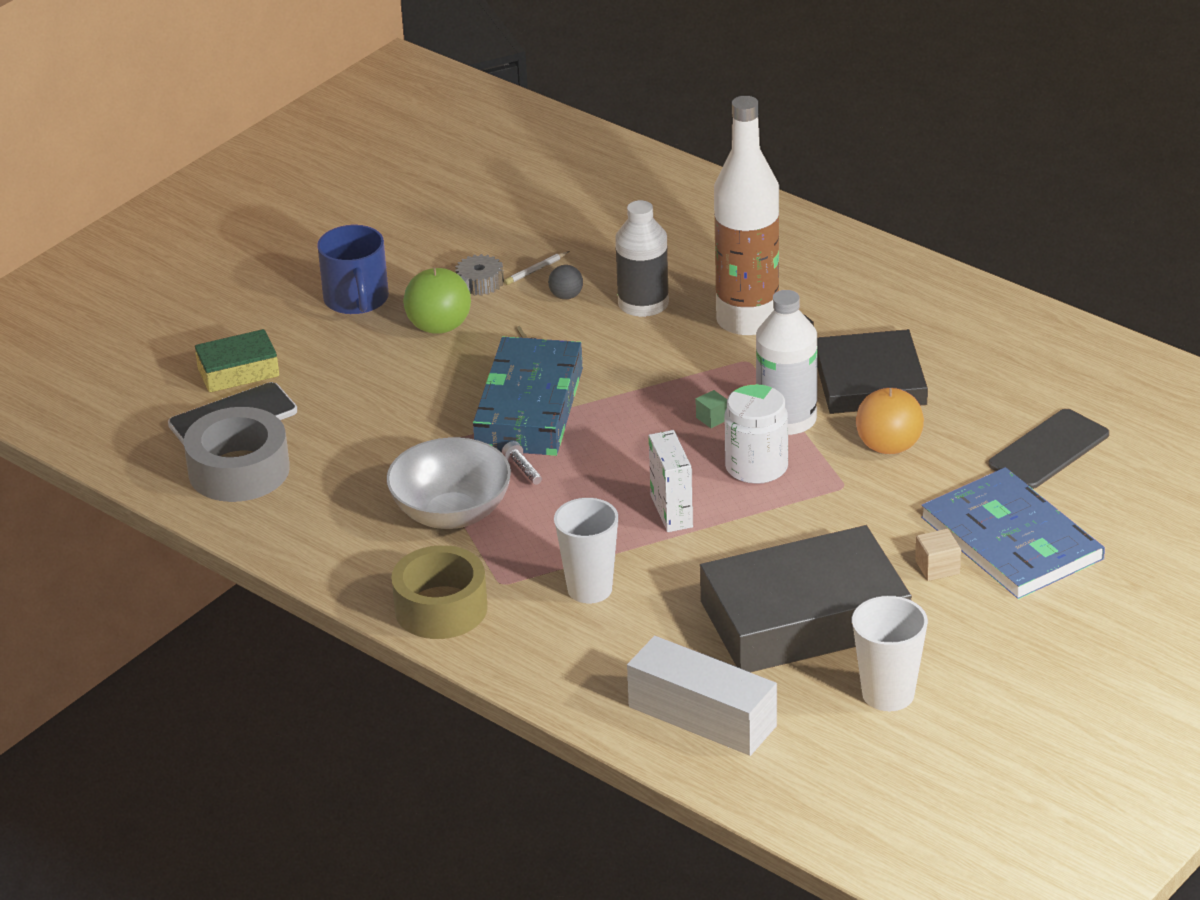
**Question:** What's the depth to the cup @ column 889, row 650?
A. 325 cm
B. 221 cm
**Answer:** A

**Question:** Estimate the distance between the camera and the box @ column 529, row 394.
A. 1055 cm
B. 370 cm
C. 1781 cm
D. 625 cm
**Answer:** B

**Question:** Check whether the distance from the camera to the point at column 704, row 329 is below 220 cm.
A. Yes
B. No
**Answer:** B

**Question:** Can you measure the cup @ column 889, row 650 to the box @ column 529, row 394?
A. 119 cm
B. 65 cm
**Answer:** B

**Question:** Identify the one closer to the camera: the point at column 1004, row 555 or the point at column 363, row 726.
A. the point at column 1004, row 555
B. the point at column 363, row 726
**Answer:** A

